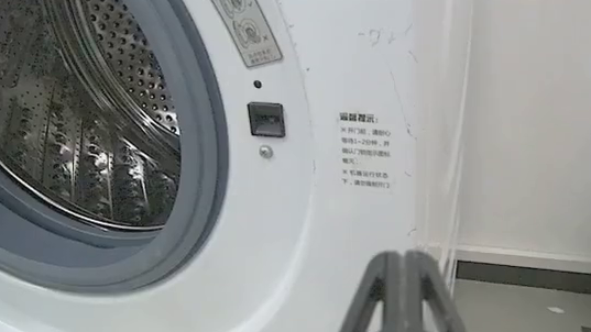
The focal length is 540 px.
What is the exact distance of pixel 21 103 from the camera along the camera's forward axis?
2.086ft

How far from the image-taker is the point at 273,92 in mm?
349

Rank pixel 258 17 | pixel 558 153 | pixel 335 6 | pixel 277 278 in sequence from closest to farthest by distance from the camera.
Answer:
pixel 335 6, pixel 258 17, pixel 277 278, pixel 558 153

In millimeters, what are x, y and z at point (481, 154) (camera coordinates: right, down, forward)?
(289, -21, 823)

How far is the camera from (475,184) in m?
0.85

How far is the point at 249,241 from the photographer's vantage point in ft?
1.34

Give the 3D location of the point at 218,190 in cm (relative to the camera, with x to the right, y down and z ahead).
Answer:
(-5.4, 1.9, 40.2)

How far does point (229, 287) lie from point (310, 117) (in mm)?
177

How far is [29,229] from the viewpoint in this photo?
0.55 metres

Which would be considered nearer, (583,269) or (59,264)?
(59,264)

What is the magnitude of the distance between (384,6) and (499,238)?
689 mm

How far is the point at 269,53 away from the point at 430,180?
13.7cm

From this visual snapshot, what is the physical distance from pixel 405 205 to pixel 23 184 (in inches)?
17.02

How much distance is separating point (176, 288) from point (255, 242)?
0.315 ft

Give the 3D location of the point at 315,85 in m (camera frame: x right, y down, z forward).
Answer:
(0.012, -0.045, 0.316)

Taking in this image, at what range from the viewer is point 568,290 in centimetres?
86.3

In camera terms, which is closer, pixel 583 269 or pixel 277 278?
pixel 277 278

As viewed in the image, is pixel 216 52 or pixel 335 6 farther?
pixel 216 52

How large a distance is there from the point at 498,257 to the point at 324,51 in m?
0.70

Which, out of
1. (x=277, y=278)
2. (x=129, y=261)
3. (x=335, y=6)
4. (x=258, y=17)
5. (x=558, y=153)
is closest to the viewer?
(x=335, y=6)

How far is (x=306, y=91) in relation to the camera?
0.32m

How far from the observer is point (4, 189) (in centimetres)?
58.0

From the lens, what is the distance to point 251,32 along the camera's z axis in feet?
1.11
